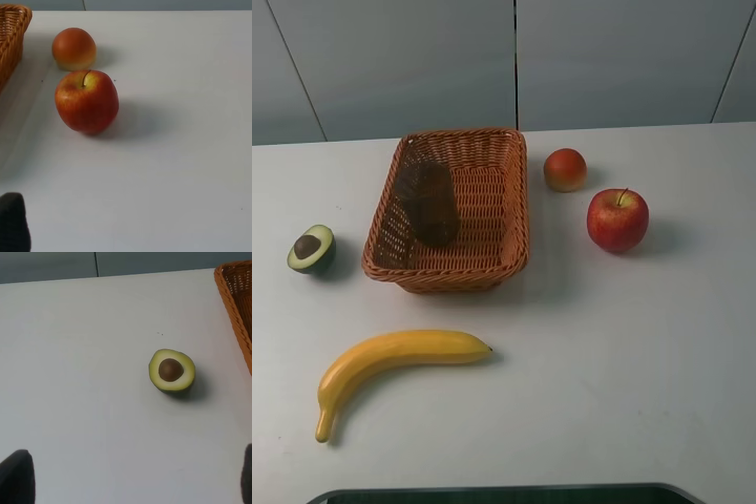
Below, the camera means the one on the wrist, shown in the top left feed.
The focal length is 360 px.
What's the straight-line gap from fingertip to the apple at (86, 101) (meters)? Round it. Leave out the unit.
0.32
